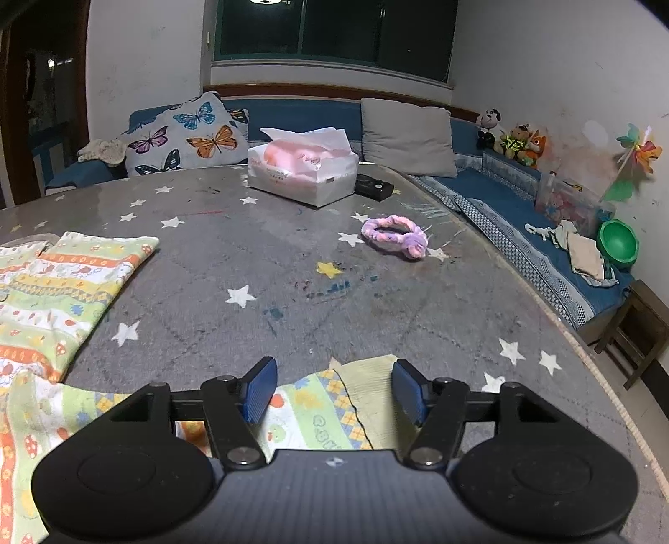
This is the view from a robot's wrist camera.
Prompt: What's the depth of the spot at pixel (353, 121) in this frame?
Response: Around 65.4 inches

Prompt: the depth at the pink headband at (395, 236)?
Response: Around 10.9 inches

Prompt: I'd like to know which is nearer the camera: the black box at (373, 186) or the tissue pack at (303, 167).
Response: The tissue pack

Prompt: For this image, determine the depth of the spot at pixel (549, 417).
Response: Around 2.5 inches

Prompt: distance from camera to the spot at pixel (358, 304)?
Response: Around 8.9 inches

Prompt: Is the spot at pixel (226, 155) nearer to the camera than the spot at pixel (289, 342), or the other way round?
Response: The spot at pixel (289, 342)

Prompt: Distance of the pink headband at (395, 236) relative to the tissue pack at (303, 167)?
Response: Around 5.7 inches

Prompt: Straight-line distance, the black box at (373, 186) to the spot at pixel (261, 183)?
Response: Around 5.8 inches

